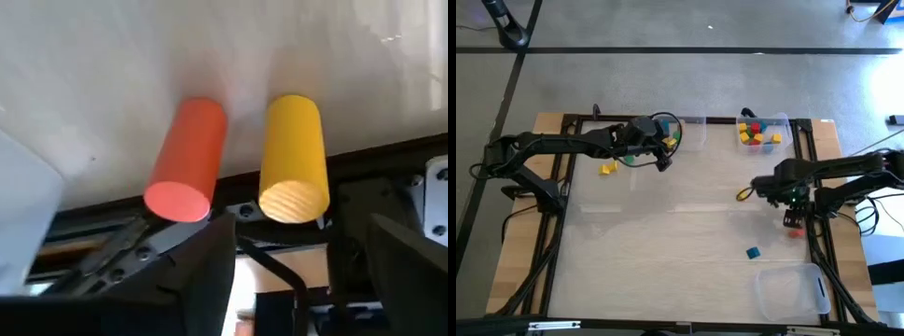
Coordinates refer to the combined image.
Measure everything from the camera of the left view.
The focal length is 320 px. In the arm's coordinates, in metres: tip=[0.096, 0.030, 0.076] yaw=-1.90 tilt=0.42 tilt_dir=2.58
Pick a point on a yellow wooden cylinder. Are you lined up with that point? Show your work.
Yellow wooden cylinder: pixel (293, 155)
Where the gripper would land: (300, 167)
Gap right in the picture ≈ -0.003 m
Gap up in the picture ≈ 0.001 m
Picture right, in the arm's axes = (cos(yaw), sin(yaw)) = (cos(-1.90), sin(-1.90)) = (-0.323, -0.946)
Picture up, in the arm's axes = (-sin(yaw), cos(yaw)) = (0.946, -0.323)
Move = gap right × picture right + gap up × picture up = -0.003 × (-0.323, -0.946) + 0.001 × (0.946, -0.323) = (0.002, 0.003) m
Target = tip + move = (0.096, 0.030) + (0.002, 0.003) = (0.098, 0.033) m
Length of the move = √(0.002² + 0.003²) = 0.004 m
Lined up (within 0.02 m)? 0.004 < 0.02, so yes
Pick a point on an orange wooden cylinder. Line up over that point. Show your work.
Orange wooden cylinder: pixel (188, 160)
Where the gripper would land: (300, 167)
Gap right in the picture ≈ -0.049 m
Gap up in the picture ≈ -0.004 m
Picture right, in the arm's axes = (cos(yaw), sin(yaw)) = (cos(-1.90), sin(-1.90)) = (-0.323, -0.946)
Picture up, in the arm's axes = (-sin(yaw), cos(yaw)) = (0.946, -0.323)
Move = gap right × picture right + gap up × picture up = -0.049 × (-0.323, -0.946) + (-0.004) × (0.946, -0.323) = (0.012, 0.048) m
Target = tip + move = (0.096, 0.030) + (0.012, 0.048) = (0.108, 0.078) m
Length of the move = √(0.012² + 0.048²) = 0.049 m
Lined up to begin with (within 0.02 m)? 0.049 ≥ 0.02, so no
